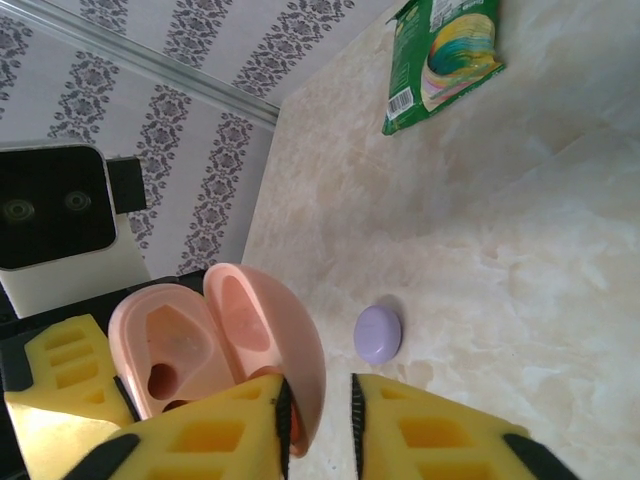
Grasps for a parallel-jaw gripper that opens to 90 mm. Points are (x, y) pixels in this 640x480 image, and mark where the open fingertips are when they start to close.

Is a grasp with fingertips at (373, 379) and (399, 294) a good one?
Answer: Yes

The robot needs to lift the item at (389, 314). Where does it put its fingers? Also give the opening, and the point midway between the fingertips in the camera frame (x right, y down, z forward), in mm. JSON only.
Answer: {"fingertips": [[377, 378], [390, 295]], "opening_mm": 70, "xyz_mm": [54, 78, 334]}

